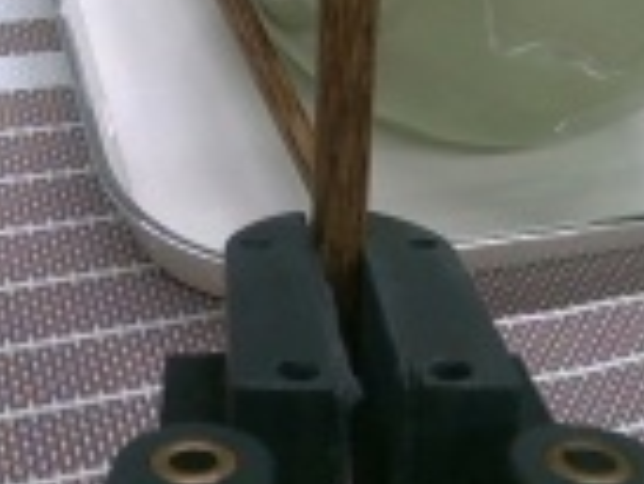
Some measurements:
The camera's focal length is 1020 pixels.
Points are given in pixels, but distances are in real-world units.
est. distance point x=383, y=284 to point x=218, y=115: 0.12 m
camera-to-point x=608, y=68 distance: 0.18 m
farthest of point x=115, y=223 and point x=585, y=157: Point x=585, y=157
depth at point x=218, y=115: 0.21 m
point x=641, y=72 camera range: 0.18 m
